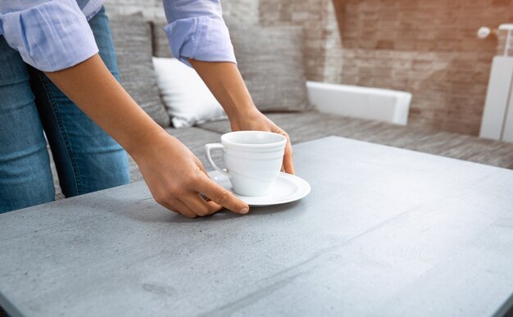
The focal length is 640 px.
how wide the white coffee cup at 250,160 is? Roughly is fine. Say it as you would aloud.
eighty-seven millimetres
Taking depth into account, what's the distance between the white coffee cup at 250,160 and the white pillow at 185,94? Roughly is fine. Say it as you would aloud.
one thousand two hundred nineteen millimetres
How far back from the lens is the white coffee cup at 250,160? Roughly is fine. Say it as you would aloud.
eight hundred thirty-one millimetres
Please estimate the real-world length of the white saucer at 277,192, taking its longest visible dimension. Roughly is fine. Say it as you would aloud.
one hundred forty-two millimetres
